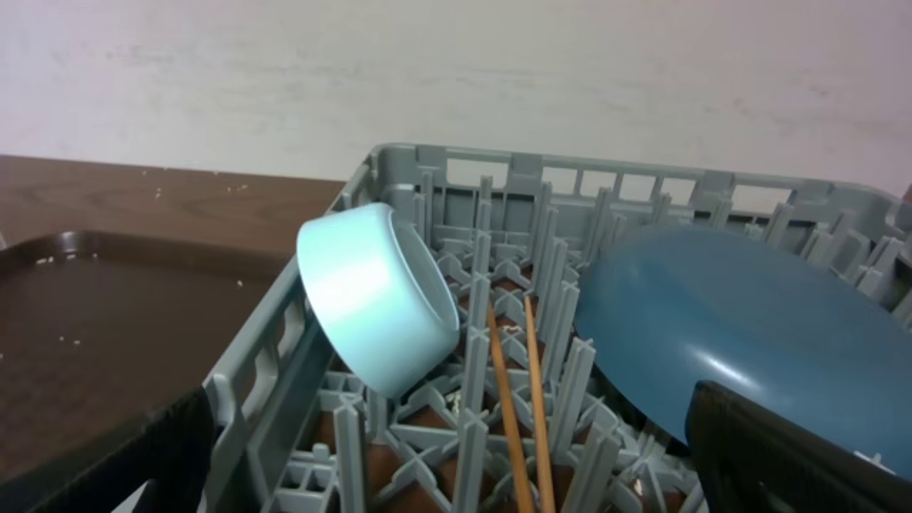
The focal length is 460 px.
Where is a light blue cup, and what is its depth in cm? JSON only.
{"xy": [375, 285], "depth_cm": 23.1}
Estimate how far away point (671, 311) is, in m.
0.24
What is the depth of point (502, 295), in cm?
38.3
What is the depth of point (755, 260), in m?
0.29
